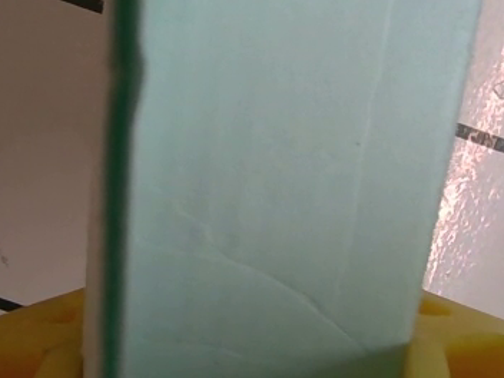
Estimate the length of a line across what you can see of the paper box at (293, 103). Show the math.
Real size ≈ 3.8 cm
Edges: (112, 91), (456, 115)
Size in pixels = √((456 − 112)² + (115 − 91)²) = 345 px
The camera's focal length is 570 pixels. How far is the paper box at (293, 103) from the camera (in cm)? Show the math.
Depth = focal length × real size ÷ size in pixels = 570 × 3.8 ÷ 345 = 6.3 cm
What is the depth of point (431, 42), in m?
0.061
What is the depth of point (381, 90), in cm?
6.1
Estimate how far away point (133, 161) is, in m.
0.061
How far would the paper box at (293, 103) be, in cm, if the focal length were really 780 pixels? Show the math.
Depth = focal length × real size ÷ size in pixels = 780 × 3.8 ÷ 345 = 8.6 cm
